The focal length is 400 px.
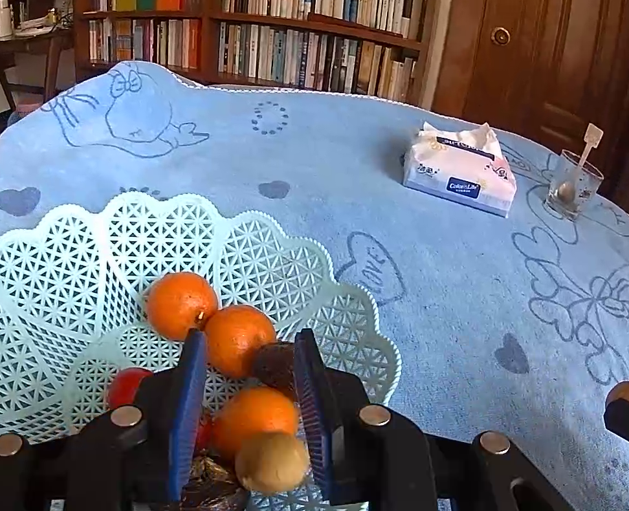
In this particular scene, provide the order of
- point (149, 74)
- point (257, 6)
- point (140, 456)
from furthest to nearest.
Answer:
point (257, 6)
point (149, 74)
point (140, 456)

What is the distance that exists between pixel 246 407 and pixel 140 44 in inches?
72.98

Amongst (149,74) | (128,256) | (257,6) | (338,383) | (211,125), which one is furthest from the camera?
(257,6)

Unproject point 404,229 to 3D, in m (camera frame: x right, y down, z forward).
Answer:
(0.083, -0.023, 0.361)

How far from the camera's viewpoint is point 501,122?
1359 millimetres

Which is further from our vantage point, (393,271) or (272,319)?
(393,271)

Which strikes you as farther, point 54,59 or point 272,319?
point 54,59

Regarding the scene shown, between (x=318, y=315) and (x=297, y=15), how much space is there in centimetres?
136.5

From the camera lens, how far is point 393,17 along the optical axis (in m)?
1.15

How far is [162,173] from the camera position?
1.158ft

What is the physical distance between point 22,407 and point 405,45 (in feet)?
4.37

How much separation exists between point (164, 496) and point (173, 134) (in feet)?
1.41

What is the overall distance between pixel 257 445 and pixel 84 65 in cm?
211.6

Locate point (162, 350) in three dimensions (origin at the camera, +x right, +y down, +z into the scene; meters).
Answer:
(-0.084, 0.055, 0.209)

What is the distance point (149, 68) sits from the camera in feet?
1.36

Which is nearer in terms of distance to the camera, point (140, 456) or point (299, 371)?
point (140, 456)

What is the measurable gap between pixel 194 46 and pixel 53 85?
0.82 metres

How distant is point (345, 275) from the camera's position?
295 millimetres

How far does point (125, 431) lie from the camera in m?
0.07

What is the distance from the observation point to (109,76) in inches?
12.97

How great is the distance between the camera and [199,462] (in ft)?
0.46

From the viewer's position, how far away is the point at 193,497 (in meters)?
0.13

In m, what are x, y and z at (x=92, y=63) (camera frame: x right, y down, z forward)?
(-1.080, -0.971, 1.598)
